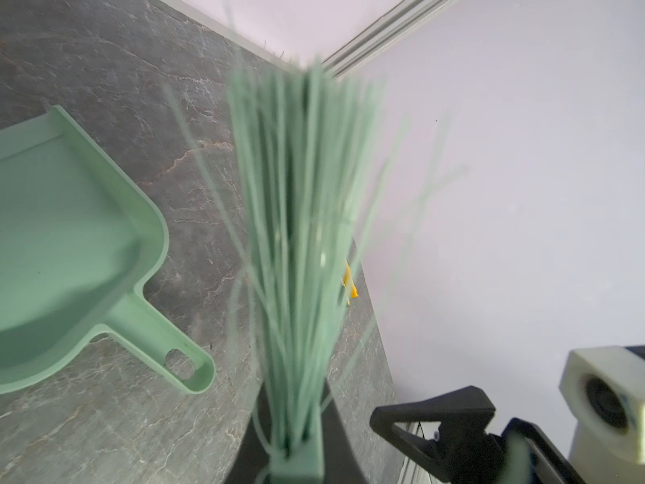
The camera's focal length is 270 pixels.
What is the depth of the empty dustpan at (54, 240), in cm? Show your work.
Actual size ~ 17.1 cm
Edges: (53, 106), (56, 372)
Apparent size = sqrt((56 - 53)**2 + (372 - 106)**2) = 266 px
Distance = focal length * actual size / apparent size = 270 * 17.1 / 266 = 17.4 cm
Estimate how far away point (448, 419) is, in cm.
17.9
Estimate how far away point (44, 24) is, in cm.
20.9
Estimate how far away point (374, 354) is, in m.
0.509
